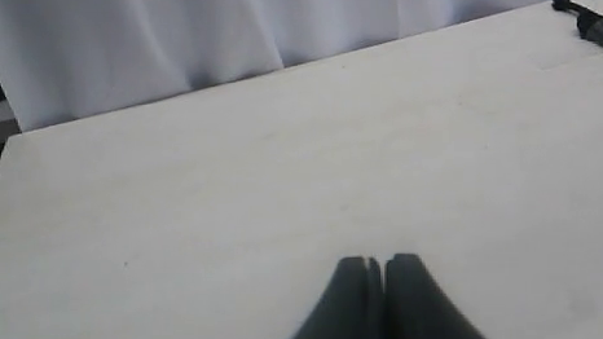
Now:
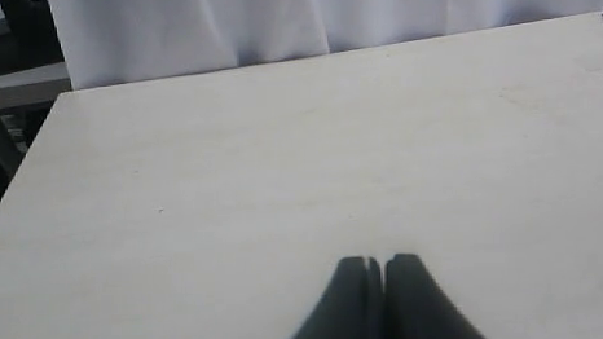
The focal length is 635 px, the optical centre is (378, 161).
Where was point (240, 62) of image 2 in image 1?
[192, 86]
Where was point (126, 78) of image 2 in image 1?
[75, 114]
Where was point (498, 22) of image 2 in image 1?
[450, 21]
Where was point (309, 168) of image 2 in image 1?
[275, 202]
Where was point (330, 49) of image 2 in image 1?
[284, 64]
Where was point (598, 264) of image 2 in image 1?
[568, 284]
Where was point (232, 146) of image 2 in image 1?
[193, 183]
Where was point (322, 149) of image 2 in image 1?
[286, 178]
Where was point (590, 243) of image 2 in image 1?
[558, 262]
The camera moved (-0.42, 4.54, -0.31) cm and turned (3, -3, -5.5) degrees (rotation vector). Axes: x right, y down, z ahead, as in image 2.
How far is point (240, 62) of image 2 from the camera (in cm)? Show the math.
Match in image 1: (192, 86)
Lens distortion: small
Without the rotation = (192, 86) rotated by (-3, 3, 5.5) degrees = (235, 105)
Parallax in y = 105 - 62 = 43 px
Pixels from centre = 105 - 161 = -56 px
Depth = (focal length * move down - pixels from centre * move ahead) / parallax = (635 * 4.54 - (-56) * (-0.31)) / 43 = (2882.9 - 17.36) / 43 = 2865.54 / 43 = 66.6 cm
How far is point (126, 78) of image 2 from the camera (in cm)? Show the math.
Match in image 1: (75, 114)
Lens distortion: small
Without the rotation = (75, 114) rotated by (-3, 3, 5.5) degrees = (120, 122)
Parallax in y = 122 - 78 = 44 px
Pixels from centre = 122 - 161 = -39 px
Depth = (focal length * move down - pixels from centre * move ahead) / parallax = (635 * 4.54 - (-39) * (-0.31)) / 44 = (2882.9 - 12.09) / 44 = 2870.81 / 44 = 65.2 cm
